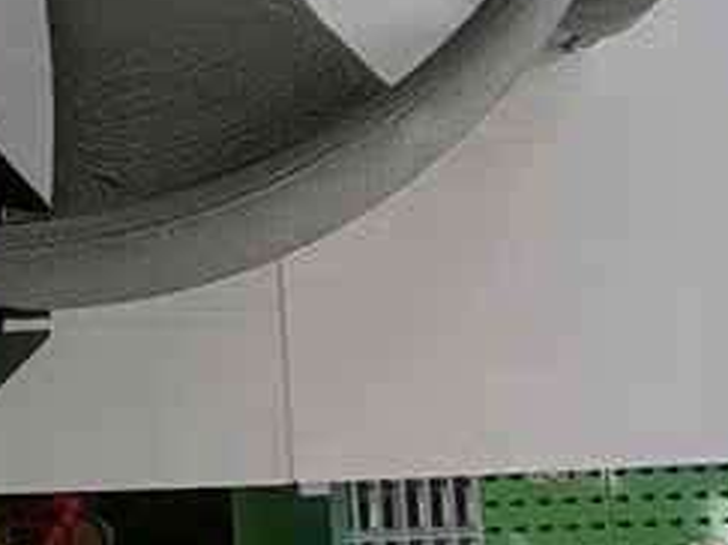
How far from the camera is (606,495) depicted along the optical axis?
1230 mm

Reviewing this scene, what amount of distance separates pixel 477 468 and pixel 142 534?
0.83 m

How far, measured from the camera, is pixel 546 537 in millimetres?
1241

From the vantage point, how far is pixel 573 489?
4.078 feet

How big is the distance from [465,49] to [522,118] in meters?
0.33

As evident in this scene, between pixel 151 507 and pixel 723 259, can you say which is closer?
pixel 723 259

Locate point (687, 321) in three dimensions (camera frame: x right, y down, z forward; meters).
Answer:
(0.205, 0.031, 0.430)

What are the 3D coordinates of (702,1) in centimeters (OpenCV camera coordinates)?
(22.1, -17.8, 44.0)

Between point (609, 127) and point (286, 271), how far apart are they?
23.1 centimetres

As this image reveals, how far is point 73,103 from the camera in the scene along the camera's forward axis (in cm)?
13.4

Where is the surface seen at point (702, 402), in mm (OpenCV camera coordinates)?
(213, 82, 427)

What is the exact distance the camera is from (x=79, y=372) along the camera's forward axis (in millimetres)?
420

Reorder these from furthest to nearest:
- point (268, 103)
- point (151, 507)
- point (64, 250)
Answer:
point (151, 507)
point (268, 103)
point (64, 250)

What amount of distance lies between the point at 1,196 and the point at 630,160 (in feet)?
1.31

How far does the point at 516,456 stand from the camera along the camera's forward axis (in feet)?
1.38

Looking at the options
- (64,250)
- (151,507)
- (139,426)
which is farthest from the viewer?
(151,507)

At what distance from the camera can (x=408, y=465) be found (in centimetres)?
42.0

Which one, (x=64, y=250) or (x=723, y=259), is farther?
(x=723, y=259)

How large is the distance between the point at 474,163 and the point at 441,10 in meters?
0.11

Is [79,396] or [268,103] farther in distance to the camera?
[79,396]

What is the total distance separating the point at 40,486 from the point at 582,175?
41.4cm

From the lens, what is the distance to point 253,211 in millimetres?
114

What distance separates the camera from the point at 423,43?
1.434 feet
